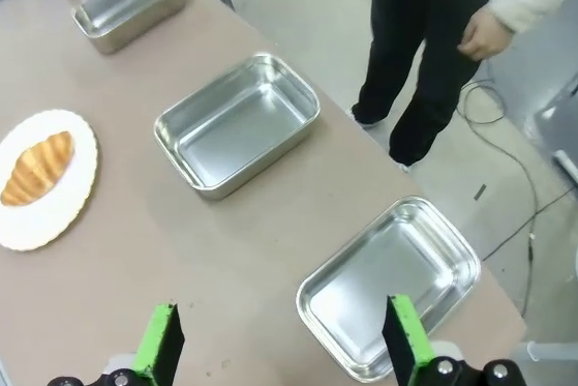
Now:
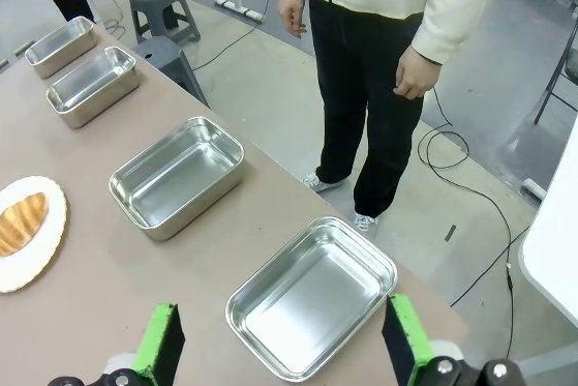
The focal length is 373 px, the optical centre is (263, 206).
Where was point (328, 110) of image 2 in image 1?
[376, 47]
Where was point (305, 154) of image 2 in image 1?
[343, 87]
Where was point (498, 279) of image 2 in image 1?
[520, 249]
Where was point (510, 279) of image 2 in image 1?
[531, 251]
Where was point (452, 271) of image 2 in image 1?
[477, 232]
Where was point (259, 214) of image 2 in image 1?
[329, 178]
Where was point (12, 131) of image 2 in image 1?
[30, 55]
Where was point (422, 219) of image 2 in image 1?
[453, 174]
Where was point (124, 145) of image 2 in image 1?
[167, 78]
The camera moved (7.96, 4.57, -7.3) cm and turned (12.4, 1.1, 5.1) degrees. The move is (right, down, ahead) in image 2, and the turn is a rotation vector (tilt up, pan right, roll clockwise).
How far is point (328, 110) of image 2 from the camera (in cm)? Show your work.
Same point in image 1: (376, 47)
Lens distortion: too large to triangulate
Depth ≈ 122.1 cm
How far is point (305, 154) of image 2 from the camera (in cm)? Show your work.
Same point in image 1: (343, 87)
Lens distortion: too large to triangulate
Depth ≈ 173.3 cm
